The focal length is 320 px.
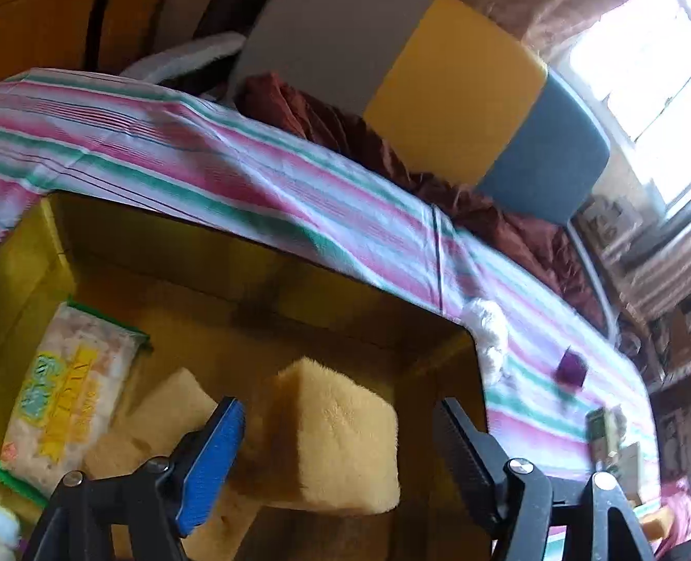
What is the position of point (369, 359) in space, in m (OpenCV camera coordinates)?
(0.016, 0.051, 0.202)

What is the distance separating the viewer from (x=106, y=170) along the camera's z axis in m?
0.20

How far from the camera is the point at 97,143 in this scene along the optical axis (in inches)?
8.31

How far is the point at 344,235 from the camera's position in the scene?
267 mm

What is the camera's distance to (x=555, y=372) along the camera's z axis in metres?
0.32

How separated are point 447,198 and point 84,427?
1.419 ft

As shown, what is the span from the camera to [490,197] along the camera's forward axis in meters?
0.86

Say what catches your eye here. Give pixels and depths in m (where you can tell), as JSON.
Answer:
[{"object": "shiny gold rectangular box", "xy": [56, 243]}, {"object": "thick yellow foam sponge block", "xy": [335, 445], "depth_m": 0.101}, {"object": "flatter tan sponge slab", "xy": [175, 419], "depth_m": 0.106}]

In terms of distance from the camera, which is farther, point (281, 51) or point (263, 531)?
point (281, 51)

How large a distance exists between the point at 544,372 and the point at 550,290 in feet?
0.72

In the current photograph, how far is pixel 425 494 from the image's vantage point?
155 millimetres

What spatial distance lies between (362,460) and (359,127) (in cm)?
44.0

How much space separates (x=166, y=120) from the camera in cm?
26.0

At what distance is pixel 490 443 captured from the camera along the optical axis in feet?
0.26

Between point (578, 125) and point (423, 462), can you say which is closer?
point (423, 462)

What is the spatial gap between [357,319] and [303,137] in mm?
289

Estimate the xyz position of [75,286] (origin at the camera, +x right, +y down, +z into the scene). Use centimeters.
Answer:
(-16.3, -0.2, 14.2)

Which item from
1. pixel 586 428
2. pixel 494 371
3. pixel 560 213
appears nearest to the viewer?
pixel 494 371
